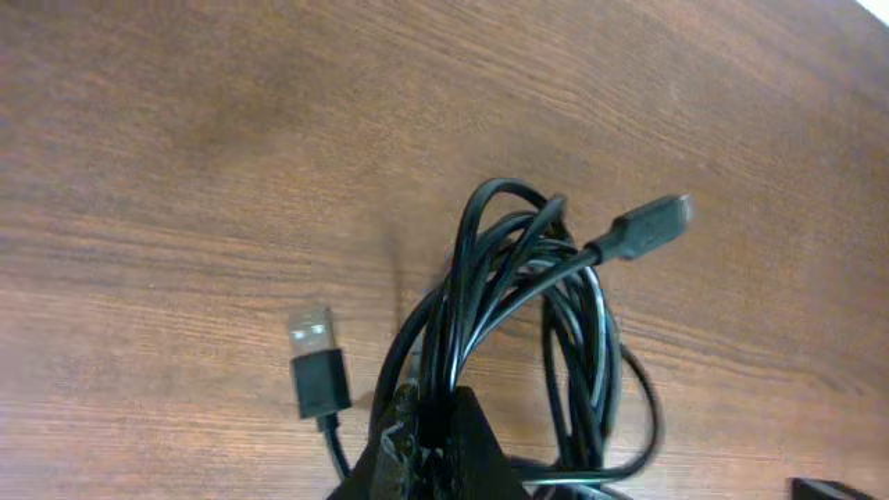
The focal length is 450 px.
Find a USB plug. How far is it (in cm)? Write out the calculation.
Position in the image: (317, 364)
Edge pixels: (307, 313), (326, 414)
Size in the image = sqrt((326 - 307)**2 + (414 - 313)**2) = 103 px
True size ~ 5.8 cm
Distance from the camera = focal length * true size / size in the image = 450 * 5.8 / 103 = 25.3 cm
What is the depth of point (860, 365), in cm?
48.2
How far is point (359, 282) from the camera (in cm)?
26.1
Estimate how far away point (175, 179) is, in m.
0.225
